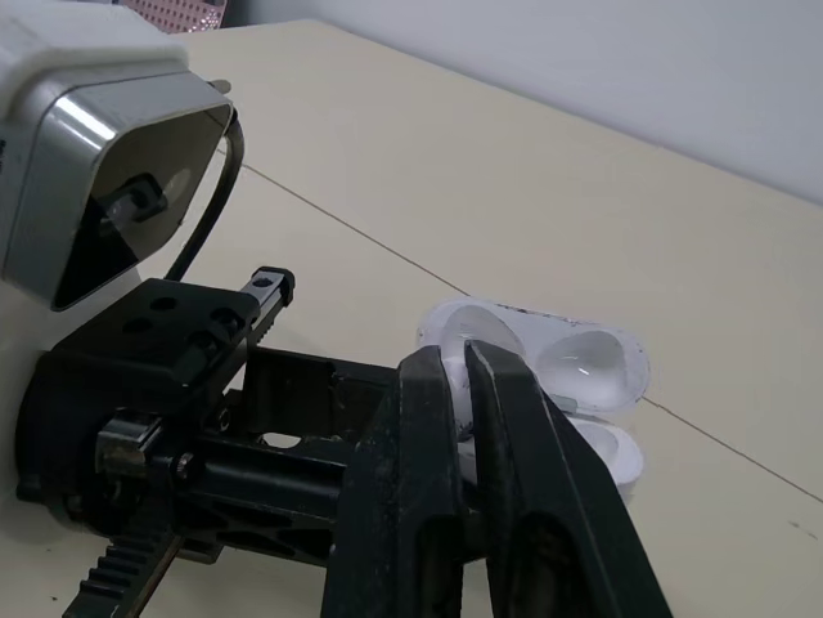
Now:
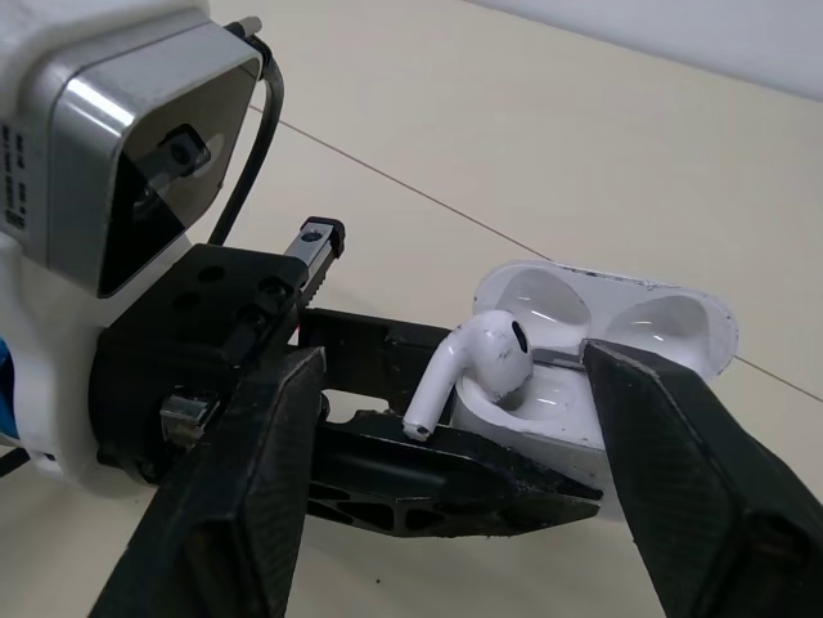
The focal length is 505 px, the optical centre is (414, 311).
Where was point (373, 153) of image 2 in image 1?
[335, 200]
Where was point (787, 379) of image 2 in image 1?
[719, 432]
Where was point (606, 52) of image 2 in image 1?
[559, 120]
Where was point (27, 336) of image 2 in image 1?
out of view
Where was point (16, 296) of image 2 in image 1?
out of view
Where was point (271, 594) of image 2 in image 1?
on the gripper
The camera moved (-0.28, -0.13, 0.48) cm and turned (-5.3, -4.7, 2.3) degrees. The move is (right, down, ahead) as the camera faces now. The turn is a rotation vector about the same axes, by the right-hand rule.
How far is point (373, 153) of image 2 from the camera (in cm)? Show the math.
In image 1: (335, 200)
Lens distortion: small
Corrected for the turn = (335, 200) rotated by (5.3, 4.7, -2.3) degrees = (370, 154)
Disparity in x = 370 - 373 = -3 px, too small to triangulate
Estimated depth ≈ 38.6 cm
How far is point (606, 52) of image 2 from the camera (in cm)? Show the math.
In image 1: (559, 120)
Lens distortion: small
Corrected for the turn = (559, 120) rotated by (5.3, 4.7, -2.3) degrees = (603, 51)
Disparity in x = 603 - 606 = -3 px, too small to triangulate
Estimated depth ≈ 55.8 cm
